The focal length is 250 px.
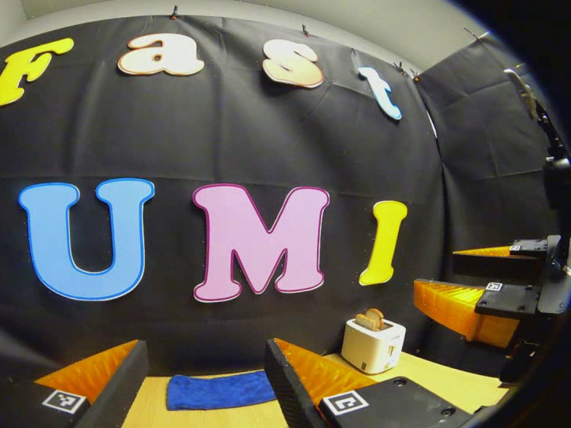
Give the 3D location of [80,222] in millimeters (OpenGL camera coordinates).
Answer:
(-414, -13, -394)

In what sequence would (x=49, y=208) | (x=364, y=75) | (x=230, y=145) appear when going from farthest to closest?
(x=364, y=75) > (x=230, y=145) > (x=49, y=208)

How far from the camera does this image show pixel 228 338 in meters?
0.571

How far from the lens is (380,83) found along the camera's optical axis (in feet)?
2.745

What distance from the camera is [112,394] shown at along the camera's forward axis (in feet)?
0.186

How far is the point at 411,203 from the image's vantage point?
82.7 centimetres

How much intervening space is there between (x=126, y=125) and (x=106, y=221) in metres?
0.257

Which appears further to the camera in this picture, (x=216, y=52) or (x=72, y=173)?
(x=216, y=52)

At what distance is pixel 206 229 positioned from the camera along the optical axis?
0.525 m

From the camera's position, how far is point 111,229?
0.425 metres

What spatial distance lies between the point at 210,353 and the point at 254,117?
71.4cm

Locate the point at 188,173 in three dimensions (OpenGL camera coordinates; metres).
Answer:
(-0.207, 0.104, -0.514)

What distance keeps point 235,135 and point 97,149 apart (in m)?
0.323

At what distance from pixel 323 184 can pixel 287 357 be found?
58.6cm

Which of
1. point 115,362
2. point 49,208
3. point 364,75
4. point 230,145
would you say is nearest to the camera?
point 115,362

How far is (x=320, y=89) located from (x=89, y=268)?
0.835m

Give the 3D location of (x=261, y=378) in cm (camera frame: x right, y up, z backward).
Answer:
(-2.8, -52.9, -58.0)

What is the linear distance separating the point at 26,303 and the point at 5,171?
1.247 feet

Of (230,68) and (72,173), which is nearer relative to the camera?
(72,173)

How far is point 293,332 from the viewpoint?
65.9cm

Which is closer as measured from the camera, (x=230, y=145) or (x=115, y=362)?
(x=115, y=362)

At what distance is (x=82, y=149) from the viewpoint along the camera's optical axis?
15.85 inches

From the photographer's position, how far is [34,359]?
32.4 cm
